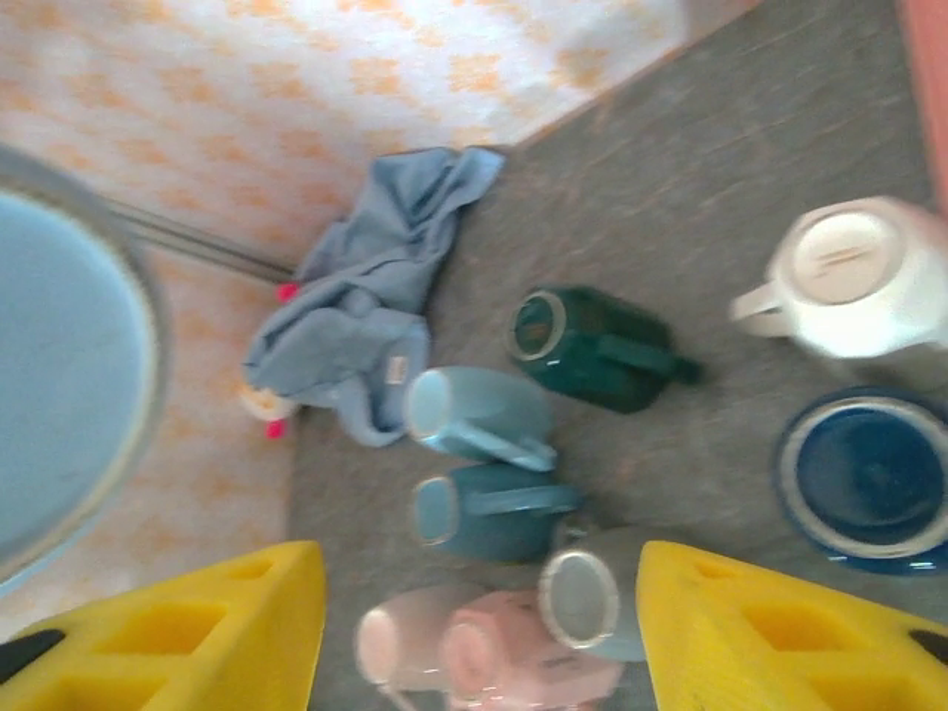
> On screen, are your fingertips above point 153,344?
No.
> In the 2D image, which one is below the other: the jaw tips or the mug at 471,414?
The jaw tips.
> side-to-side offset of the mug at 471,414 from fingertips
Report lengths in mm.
7 millimeters to the left.
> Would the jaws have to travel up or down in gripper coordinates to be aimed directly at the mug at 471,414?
Down.
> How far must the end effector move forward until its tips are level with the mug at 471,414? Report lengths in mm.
314 millimeters.
